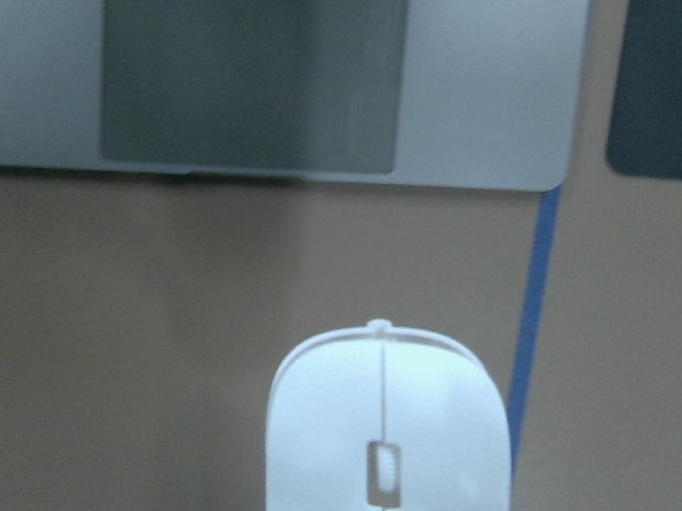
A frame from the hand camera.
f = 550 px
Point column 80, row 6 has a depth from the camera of 22.1 centimetres.
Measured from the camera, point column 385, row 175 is 24.7 centimetres away.
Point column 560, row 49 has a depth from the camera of 24.1 centimetres.
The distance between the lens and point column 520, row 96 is 24.3 centimetres.
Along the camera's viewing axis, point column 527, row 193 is 24.9 centimetres out.
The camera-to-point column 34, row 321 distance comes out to 24.6 centimetres.
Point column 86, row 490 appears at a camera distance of 26.4 centimetres.
